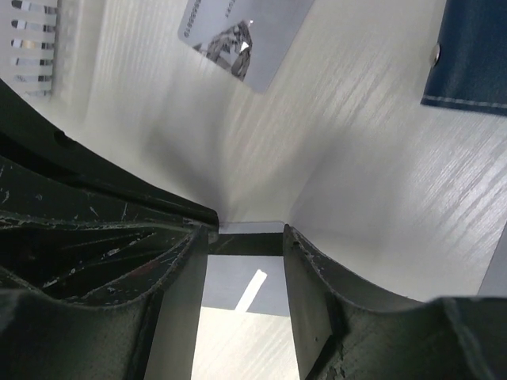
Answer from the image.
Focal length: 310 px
> Is the card holder located at <467, 79> closer to the left or right edge of the photo?
[a] left
[b] right
[b] right
> Would the part of the white basket located at <27, 21> be in the half of this photo touching the neighbouring image if the neighbour went on the left?
[a] yes
[b] no
[a] yes
> Would cropping away the left half of the photo leave the part of the card holder located at <467, 79> in it?
[a] no
[b] yes
[b] yes
